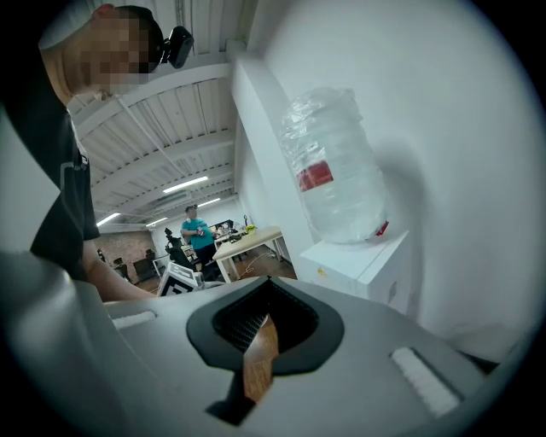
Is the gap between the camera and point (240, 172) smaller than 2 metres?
no

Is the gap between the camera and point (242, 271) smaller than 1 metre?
no

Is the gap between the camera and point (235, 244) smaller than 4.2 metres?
yes

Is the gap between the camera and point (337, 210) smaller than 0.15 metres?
no

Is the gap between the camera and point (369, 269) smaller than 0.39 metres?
yes

